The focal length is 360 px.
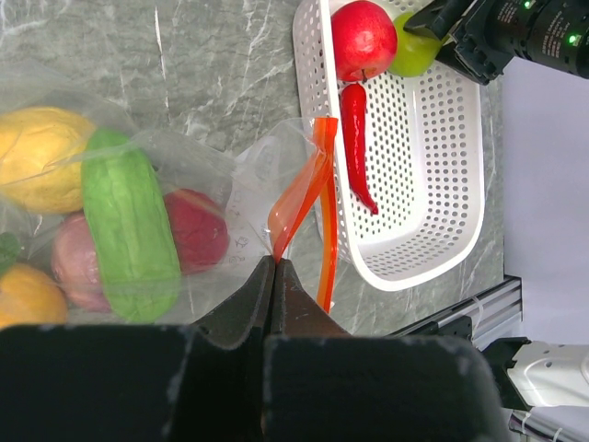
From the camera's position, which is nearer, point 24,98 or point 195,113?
point 24,98

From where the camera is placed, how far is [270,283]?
11.4 centimetres

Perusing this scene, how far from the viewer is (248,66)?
36.6 cm

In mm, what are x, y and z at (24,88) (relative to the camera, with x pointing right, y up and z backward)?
(-202, 101, -267)

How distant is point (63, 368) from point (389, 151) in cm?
48.8

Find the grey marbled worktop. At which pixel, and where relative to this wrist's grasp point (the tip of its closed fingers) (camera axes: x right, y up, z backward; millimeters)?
[184,55], offset (-94, 173, -181)

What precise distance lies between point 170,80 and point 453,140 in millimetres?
358

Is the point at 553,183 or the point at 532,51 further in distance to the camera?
the point at 553,183

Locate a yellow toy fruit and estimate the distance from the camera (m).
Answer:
[36, 156], 0.221 m

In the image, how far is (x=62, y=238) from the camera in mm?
242

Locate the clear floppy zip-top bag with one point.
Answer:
(241, 198)

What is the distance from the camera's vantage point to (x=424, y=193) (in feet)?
1.699

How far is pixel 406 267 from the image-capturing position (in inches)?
16.78

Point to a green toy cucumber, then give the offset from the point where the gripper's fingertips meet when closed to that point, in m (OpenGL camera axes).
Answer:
(130, 226), offset (-0.094, 0.016, -0.071)

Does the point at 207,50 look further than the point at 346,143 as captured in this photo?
No

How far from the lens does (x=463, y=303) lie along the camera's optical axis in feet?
2.034

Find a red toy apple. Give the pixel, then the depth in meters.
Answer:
(363,40), 0.359 meters

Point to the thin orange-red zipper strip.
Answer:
(304, 189)

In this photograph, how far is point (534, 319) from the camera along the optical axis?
2.333ft

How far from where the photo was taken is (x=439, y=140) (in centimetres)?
48.9

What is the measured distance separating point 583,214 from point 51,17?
77.4 centimetres

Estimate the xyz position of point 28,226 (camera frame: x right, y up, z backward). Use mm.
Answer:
(-186, -2, -251)

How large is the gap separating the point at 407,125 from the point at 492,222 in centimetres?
29.2
